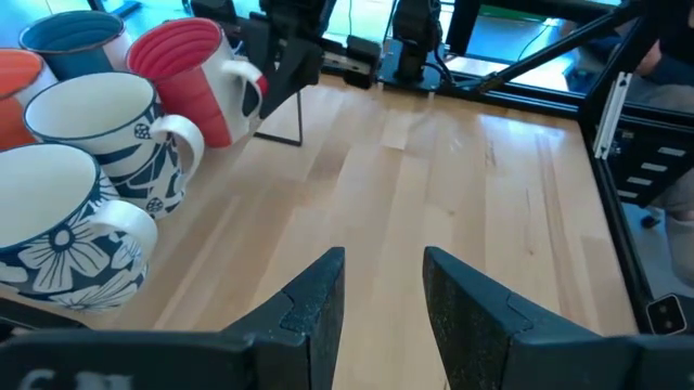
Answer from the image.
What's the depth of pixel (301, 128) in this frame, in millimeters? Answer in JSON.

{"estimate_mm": 622}

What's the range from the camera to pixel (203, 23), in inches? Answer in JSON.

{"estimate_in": 12.7}

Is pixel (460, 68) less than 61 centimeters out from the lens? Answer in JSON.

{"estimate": false}

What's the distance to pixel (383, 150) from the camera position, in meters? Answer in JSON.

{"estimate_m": 0.625}

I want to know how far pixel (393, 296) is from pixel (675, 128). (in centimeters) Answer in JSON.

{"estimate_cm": 67.0}

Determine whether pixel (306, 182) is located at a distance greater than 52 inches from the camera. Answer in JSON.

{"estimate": false}

